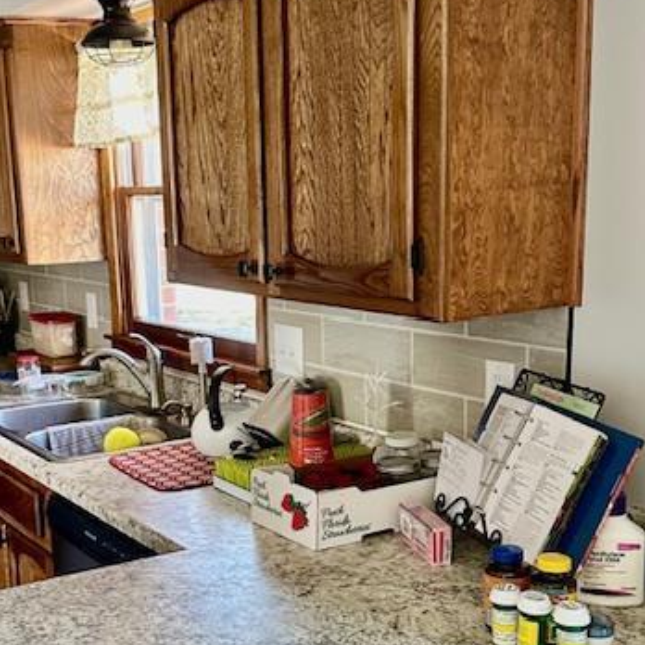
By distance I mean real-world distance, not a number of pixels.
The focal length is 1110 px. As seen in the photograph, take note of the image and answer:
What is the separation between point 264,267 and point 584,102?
2.26 feet

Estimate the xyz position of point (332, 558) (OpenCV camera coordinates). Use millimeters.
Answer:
(18, 410, 1903)

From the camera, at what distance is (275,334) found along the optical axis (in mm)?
2816

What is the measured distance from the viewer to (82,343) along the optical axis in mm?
3935

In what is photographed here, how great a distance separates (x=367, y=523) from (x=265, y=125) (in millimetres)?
785

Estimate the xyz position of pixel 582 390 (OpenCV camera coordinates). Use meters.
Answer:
(0.44, 0.12, 1.89)

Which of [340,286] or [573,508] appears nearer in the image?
[573,508]

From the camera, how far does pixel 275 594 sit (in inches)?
68.9

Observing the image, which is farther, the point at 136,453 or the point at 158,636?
the point at 136,453

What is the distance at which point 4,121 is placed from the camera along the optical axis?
11.5ft

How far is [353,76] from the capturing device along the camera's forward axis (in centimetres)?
193

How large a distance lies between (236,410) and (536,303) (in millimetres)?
1131

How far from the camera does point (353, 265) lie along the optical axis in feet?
6.50

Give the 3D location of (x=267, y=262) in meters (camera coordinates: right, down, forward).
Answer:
(-0.11, -0.12, 2.22)

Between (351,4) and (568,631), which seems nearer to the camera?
(568,631)

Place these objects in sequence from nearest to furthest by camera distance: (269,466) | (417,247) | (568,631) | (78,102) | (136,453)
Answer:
(568,631)
(417,247)
(269,466)
(136,453)
(78,102)

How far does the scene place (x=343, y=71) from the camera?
195 centimetres

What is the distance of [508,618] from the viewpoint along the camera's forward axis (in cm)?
153

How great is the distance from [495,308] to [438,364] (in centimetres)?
47

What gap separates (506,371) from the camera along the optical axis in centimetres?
212

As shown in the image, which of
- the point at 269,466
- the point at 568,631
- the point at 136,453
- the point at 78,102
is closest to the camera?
the point at 568,631

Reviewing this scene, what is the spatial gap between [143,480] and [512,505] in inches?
38.0

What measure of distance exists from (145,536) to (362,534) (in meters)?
0.44
